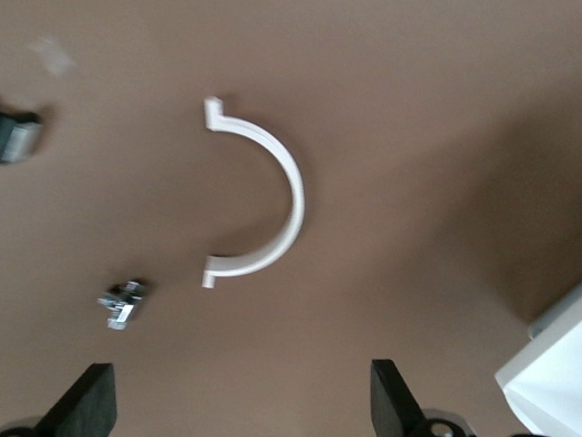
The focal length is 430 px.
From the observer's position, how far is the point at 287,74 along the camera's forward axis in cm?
38.1

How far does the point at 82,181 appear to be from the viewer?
1.382 feet

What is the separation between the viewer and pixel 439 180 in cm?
42.4

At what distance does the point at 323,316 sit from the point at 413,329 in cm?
10.4

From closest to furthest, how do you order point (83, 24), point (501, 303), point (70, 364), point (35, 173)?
point (83, 24) < point (35, 173) < point (501, 303) < point (70, 364)

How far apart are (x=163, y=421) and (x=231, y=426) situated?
0.291 feet

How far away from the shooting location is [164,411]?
21.69 inches

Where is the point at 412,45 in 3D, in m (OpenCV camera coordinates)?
(0.104, -0.149, 0.372)

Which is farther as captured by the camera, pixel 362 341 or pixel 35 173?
pixel 362 341

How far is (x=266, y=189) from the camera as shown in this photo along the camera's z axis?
1.399ft

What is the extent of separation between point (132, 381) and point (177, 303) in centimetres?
13.6

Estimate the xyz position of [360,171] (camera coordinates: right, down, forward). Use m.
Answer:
(0.066, -0.045, 0.420)

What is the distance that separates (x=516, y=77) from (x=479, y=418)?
416 mm

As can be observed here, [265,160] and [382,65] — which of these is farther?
[265,160]

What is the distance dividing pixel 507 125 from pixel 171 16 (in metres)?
0.316

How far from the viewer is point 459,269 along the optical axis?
0.467 m

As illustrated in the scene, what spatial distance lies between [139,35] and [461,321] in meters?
0.444

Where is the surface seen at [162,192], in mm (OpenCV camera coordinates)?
(-129, -26, 427)

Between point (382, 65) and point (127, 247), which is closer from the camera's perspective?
point (382, 65)

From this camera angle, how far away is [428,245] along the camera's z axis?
45.4cm

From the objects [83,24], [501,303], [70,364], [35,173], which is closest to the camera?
[83,24]

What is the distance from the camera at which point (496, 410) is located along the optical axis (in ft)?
1.814

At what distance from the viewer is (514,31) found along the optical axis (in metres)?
0.369
